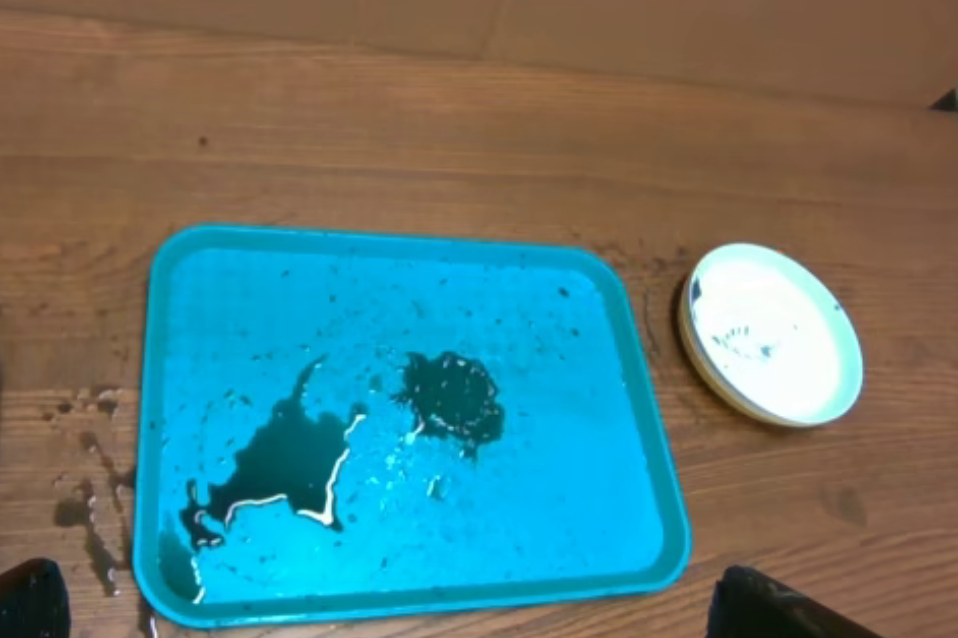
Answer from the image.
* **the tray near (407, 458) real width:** 410 millimetres
